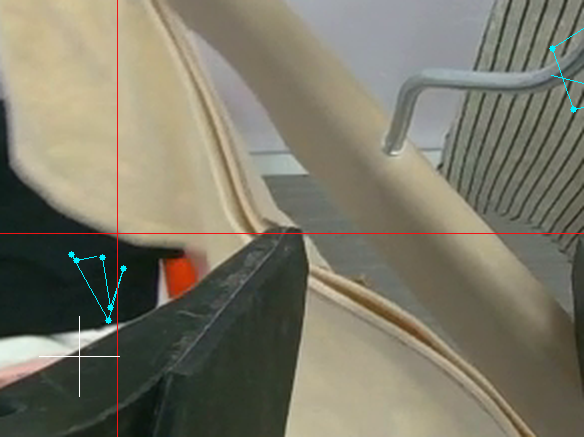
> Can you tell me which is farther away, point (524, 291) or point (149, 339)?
Point (524, 291)
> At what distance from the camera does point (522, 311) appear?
145 mm
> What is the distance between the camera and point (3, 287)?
639 mm
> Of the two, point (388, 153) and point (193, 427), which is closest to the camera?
Point (193, 427)
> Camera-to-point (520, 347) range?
147 mm
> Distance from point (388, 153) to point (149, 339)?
63 mm
